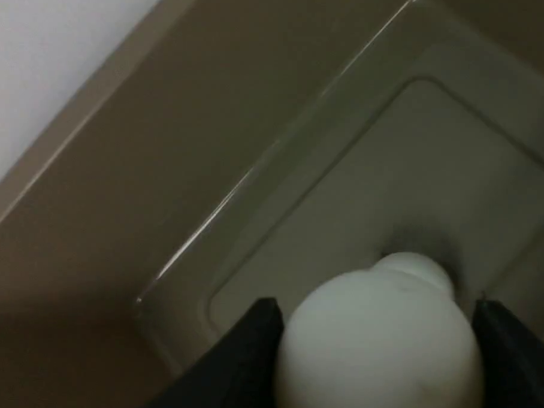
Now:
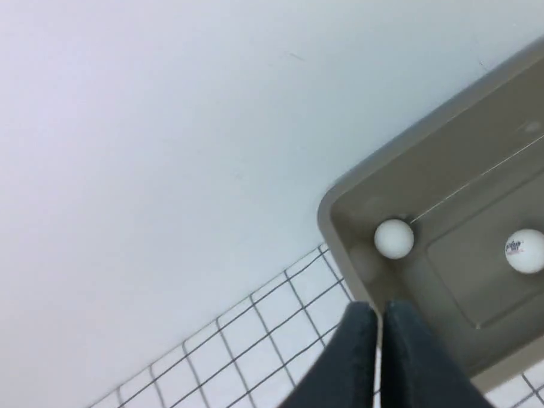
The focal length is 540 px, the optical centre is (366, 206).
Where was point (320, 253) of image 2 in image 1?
hidden
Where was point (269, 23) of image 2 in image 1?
out of view
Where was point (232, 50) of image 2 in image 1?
out of view
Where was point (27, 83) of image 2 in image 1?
out of view
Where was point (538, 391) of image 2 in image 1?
out of view
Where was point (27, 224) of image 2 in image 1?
out of view
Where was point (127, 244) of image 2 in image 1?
out of view
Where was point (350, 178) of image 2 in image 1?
out of view
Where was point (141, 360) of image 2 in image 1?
out of view
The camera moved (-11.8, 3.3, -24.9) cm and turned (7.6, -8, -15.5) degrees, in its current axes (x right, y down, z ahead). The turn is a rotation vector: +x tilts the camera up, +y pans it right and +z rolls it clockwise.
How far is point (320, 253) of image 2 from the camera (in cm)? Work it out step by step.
Same point in image 1: hidden, so can't triangulate
Estimated depth ~ 58.5 cm
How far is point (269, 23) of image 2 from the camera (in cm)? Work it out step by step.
Same point in image 1: out of view, so can't triangulate
Estimated depth ~ 35.3 cm
